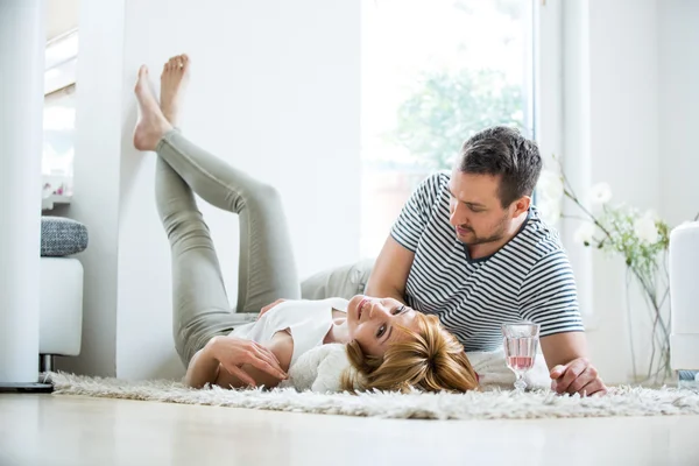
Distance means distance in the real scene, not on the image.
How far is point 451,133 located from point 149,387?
2.19 metres

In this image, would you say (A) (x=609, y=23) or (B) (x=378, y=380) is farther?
(A) (x=609, y=23)

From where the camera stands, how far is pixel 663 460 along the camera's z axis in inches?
43.8

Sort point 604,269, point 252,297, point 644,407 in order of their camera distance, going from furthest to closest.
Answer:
point 604,269 > point 252,297 > point 644,407

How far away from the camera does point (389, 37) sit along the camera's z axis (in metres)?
3.98

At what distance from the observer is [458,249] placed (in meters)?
2.37

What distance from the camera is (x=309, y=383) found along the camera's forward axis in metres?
2.14

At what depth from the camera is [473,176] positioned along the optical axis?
86.9 inches

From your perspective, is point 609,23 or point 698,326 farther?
point 609,23

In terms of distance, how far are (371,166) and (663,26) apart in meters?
1.42

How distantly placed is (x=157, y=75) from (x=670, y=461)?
222 cm

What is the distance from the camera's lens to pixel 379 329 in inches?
79.0

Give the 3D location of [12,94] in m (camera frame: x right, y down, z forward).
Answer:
(-0.77, -0.32, 2.22)

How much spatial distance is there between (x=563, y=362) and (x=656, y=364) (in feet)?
6.46

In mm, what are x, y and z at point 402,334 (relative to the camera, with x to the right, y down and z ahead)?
(107, 206, 1961)

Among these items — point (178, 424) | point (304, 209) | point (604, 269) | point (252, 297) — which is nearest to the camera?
point (178, 424)

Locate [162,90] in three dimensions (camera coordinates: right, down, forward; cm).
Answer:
(-56, -43, 290)

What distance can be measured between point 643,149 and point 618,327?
767 millimetres

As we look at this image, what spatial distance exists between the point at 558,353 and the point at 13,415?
1.18 m

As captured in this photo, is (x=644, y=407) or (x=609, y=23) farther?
(x=609, y=23)

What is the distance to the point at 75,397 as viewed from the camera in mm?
2119

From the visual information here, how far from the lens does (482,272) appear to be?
91.6 inches

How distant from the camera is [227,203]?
2.78 m
